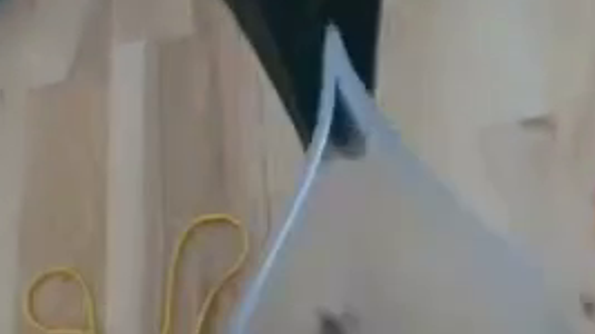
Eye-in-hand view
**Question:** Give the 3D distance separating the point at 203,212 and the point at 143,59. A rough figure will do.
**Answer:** 10 centimetres.

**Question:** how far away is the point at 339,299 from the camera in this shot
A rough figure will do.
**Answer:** 32 centimetres.

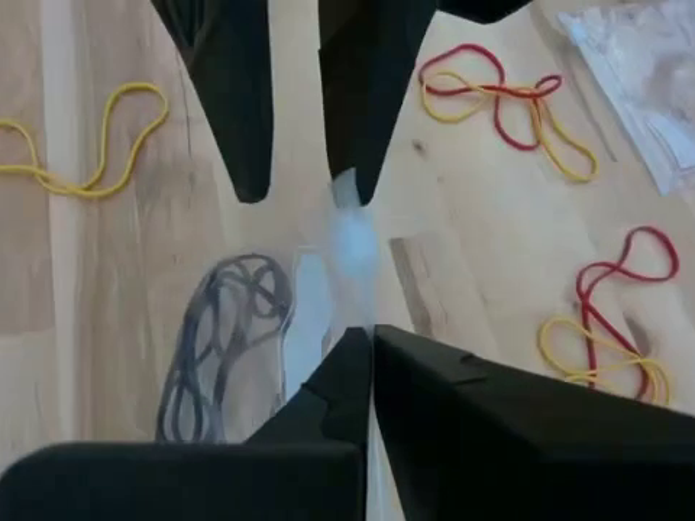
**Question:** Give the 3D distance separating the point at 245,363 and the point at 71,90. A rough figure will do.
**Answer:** 19 centimetres.

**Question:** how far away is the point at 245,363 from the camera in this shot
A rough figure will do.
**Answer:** 23 centimetres.

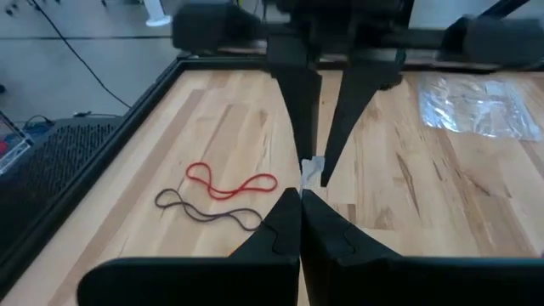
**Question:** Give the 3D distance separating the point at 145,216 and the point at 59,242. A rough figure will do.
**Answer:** 10 centimetres.

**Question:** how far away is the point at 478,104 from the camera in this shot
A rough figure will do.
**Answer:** 44 centimetres.

